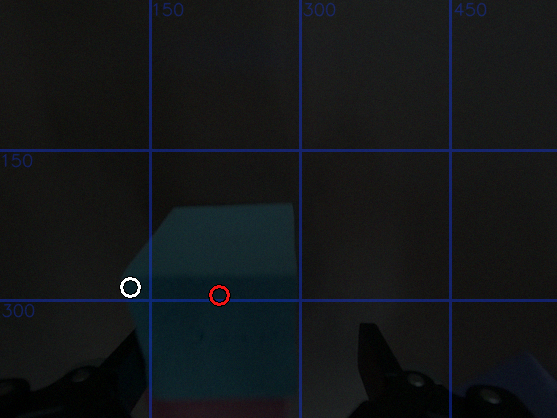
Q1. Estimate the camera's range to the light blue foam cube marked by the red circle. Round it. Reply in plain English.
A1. Along the camera's viewing axis, the light blue foam cube marked by the red circle is 0.11 m out.

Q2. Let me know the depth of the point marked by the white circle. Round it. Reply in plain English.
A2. The camera sees the point marked by the white circle at a depth of 0.11 m.

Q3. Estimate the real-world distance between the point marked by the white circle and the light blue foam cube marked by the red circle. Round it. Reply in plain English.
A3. The light blue foam cube marked by the red circle lies at a distance from the point marked by the white circle of about 0.03 m.

